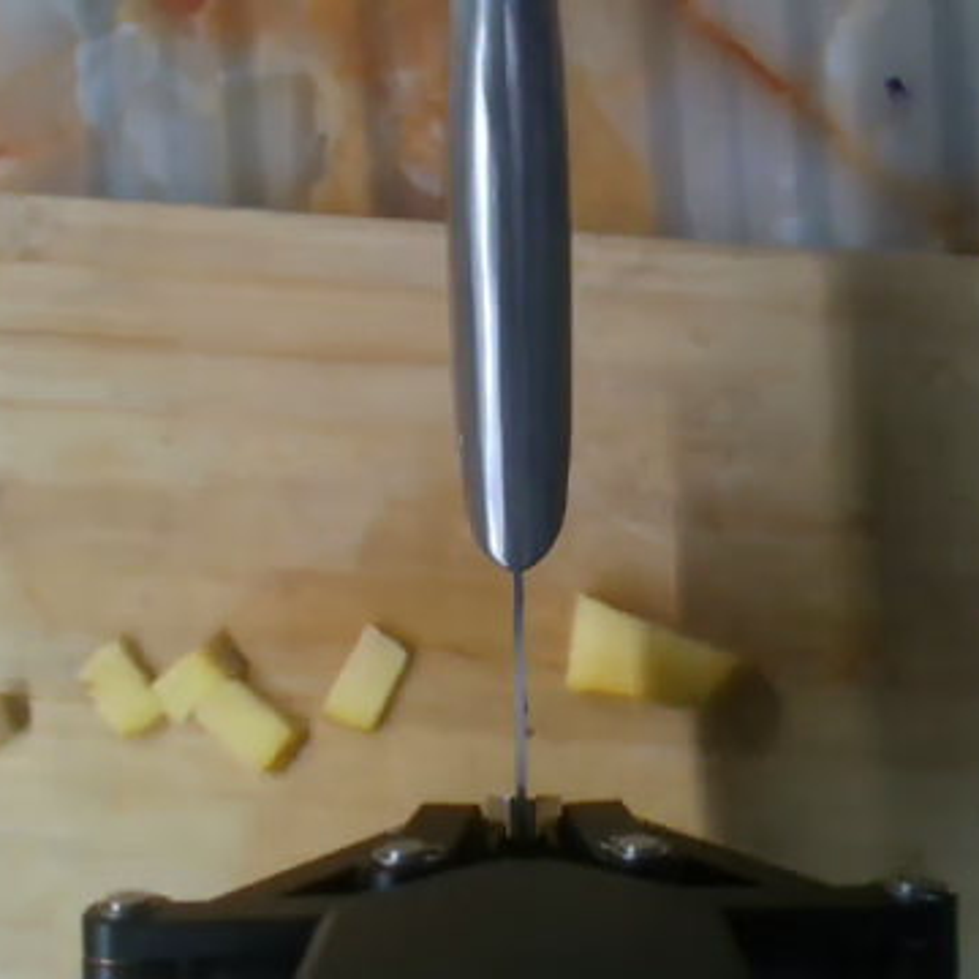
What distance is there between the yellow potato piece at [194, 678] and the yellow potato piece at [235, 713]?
~1.4 centimeters
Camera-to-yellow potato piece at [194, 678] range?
I'd say 32.5 centimeters.
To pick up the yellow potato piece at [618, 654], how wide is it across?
That'd be about 2.0 centimeters.
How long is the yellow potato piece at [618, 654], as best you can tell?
About 3.9 centimeters, I think.
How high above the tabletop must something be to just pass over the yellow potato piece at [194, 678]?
It reaches 1.7 centimeters.
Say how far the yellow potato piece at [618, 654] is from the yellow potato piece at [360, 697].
Straight line: 6.9 centimeters.
